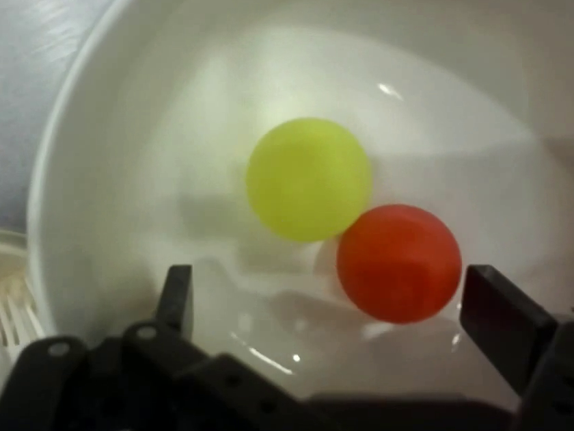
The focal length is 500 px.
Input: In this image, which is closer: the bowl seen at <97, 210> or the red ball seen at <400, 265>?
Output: bowl
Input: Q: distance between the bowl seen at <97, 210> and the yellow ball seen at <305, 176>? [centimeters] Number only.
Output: 6.9
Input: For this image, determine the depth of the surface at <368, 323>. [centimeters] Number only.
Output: 19.8
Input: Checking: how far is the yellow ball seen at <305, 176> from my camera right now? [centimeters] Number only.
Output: 17.0
